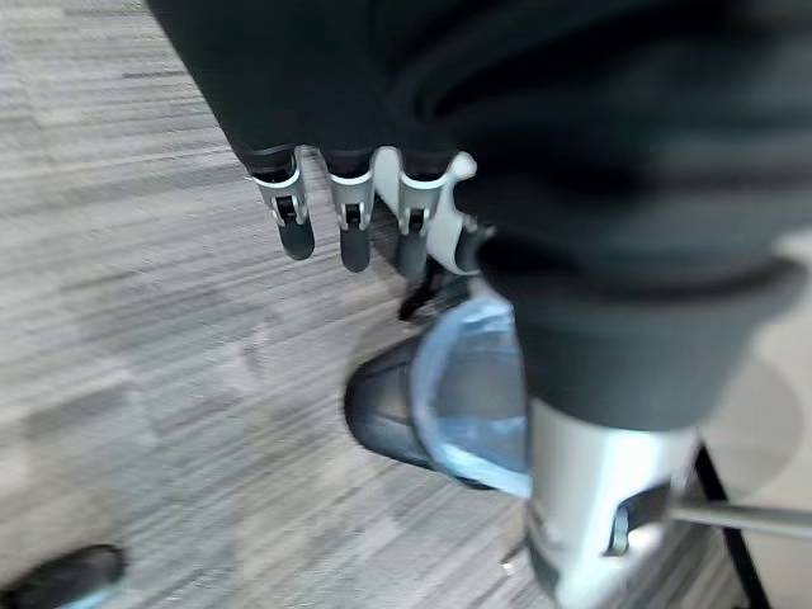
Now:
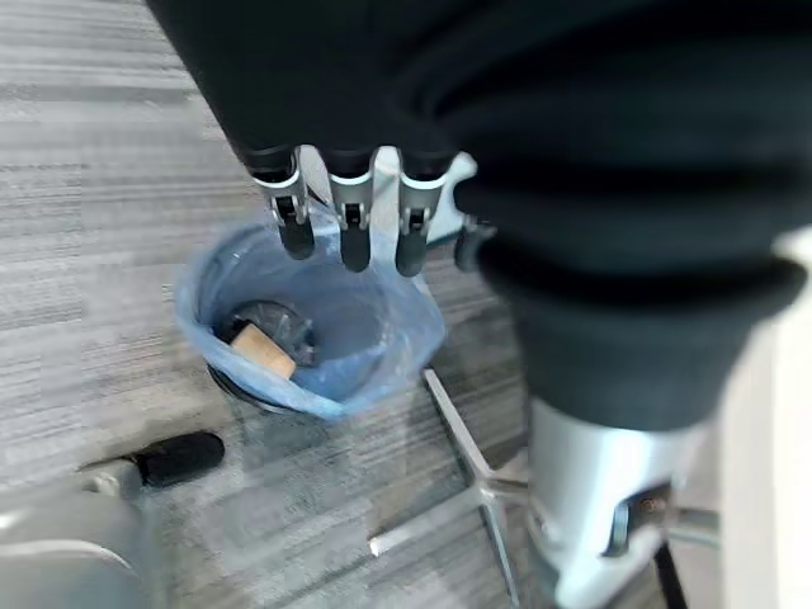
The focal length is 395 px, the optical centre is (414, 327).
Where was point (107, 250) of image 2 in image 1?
[244, 340]
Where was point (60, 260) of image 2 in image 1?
[206, 358]
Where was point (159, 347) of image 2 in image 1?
[306, 422]
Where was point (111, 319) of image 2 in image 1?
[261, 404]
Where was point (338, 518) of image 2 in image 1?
[473, 545]
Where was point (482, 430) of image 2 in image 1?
hidden
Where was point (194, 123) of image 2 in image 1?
hidden
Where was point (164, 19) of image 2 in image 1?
on the gripper
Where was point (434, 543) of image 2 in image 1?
hidden
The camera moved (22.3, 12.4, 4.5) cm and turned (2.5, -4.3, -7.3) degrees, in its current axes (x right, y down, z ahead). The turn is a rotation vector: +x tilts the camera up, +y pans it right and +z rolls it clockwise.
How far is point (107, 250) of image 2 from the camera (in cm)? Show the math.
Match in image 1: (244, 340)
Lens distortion: small
With the camera's turn undone = (244, 340) rotated by (-2.5, 4.3, 7.3) degrees = (277, 337)
Disparity in x = 277 - 107 = 170 px
Pixels from centre = 277 - 414 = -137 px
Depth = (focal length × move right - pixels from centre × move ahead) / disparity = (395 × 22.3 - (-137) × 4.5) / 170 = (8808.5 - (-616.5)) / 170 = 9425 / 170 = 55.4 cm
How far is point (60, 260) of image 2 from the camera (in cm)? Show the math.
Match in image 1: (206, 358)
Lens distortion: small
With the camera's turn undone = (206, 358) rotated by (-2.5, 4.3, 7.3) degrees = (239, 350)
Disparity in x = 239 - 60 = 179 px
Pixels from centre = 239 - 414 = -175 px
Depth = (focal length × move right - pixels from centre × move ahead) / disparity = (395 × 22.3 - (-175) × 4.5) / 179 = (8808.5 - (-787.5)) / 179 = 9596 / 179 = 53.6 cm
